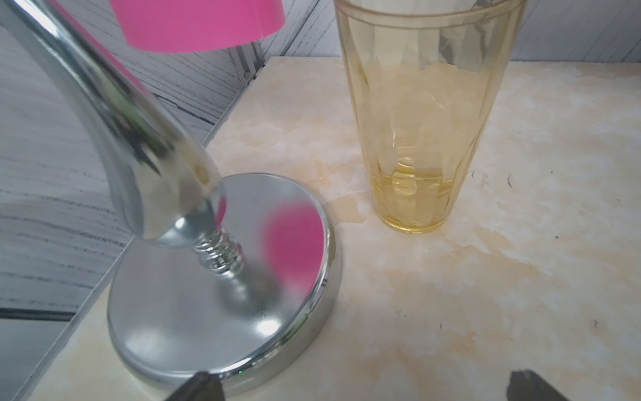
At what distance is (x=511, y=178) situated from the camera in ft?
0.713

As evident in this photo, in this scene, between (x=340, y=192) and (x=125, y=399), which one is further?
(x=340, y=192)

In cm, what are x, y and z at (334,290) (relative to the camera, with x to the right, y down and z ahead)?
(0.9, 5.1, 18.5)

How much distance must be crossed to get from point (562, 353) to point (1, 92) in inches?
14.22

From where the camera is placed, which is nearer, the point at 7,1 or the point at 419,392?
the point at 7,1

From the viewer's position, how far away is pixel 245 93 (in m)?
0.356

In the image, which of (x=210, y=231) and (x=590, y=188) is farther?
(x=590, y=188)

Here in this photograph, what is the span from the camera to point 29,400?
0.617 feet

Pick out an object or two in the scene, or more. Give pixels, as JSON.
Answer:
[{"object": "amber cup", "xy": [423, 107]}, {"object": "chrome glass rack", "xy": [220, 313]}]

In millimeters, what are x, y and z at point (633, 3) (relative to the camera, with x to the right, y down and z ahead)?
(306, -181, 266)

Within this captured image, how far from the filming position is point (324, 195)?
0.238 meters

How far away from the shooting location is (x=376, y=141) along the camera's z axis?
15.1 cm

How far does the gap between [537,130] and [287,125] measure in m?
0.225

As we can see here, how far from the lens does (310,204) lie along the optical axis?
0.212 meters

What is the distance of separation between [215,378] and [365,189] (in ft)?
0.546

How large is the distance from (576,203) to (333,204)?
0.171 meters

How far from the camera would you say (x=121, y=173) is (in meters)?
0.125

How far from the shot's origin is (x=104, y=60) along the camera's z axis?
0.109m
